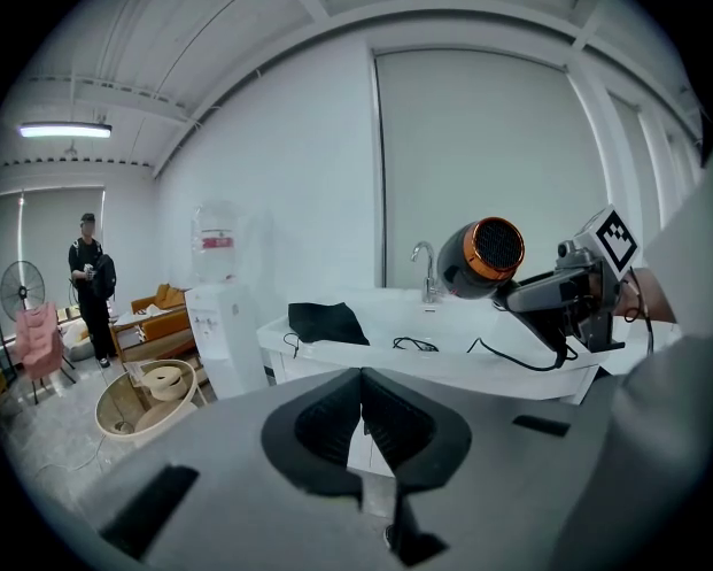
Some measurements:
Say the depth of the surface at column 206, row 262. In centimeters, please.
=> About 78.2 centimeters from the camera.
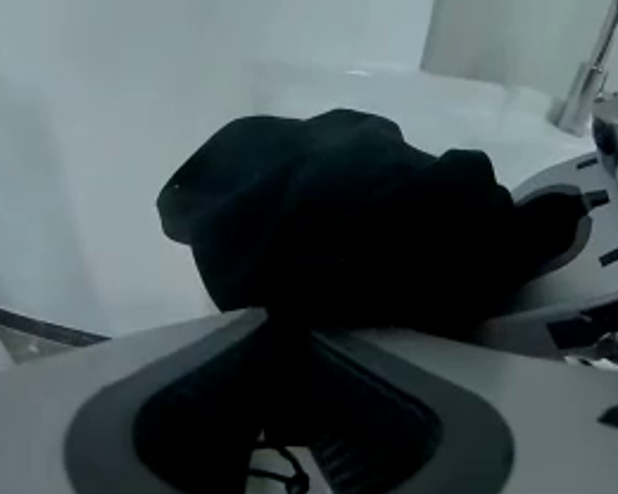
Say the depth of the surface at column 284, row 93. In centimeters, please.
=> About 42.2 centimeters from the camera.
